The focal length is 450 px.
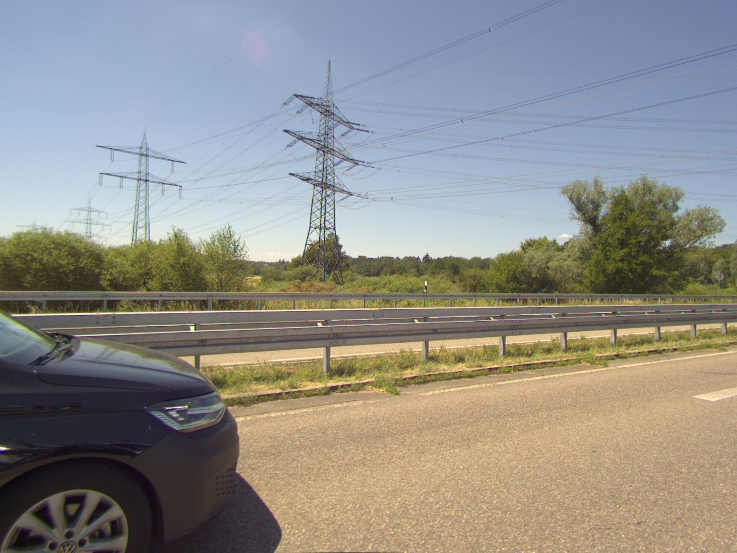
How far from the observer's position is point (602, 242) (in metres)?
52.9

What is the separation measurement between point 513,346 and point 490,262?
50.5 metres

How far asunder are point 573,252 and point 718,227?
15113 millimetres

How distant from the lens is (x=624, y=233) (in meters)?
52.4

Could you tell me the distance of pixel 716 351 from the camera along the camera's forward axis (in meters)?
10.6

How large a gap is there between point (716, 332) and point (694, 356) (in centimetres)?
529

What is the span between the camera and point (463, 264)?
61.3 m

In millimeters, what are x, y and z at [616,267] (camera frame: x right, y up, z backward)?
(27886, 917, -51578)

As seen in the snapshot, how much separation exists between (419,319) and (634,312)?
6.45 meters

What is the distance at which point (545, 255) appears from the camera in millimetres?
57807

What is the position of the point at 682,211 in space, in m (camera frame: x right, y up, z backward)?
(37.51, 7.43, -55.04)

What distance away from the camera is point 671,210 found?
199 ft

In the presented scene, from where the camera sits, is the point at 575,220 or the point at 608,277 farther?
the point at 575,220

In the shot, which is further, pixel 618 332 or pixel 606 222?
pixel 606 222

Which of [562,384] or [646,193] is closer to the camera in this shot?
[562,384]

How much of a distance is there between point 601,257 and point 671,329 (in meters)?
41.7

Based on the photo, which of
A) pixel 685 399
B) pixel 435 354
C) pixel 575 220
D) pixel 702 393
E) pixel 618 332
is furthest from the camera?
pixel 575 220

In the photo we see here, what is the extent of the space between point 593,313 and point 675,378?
4.30 meters

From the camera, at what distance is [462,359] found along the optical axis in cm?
831

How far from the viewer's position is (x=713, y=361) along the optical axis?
910cm

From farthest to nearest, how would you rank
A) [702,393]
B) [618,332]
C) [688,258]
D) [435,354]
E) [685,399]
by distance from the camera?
[688,258], [618,332], [435,354], [702,393], [685,399]

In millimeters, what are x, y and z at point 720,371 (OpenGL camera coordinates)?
(6224, -1604, -8156)

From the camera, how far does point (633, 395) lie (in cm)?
621
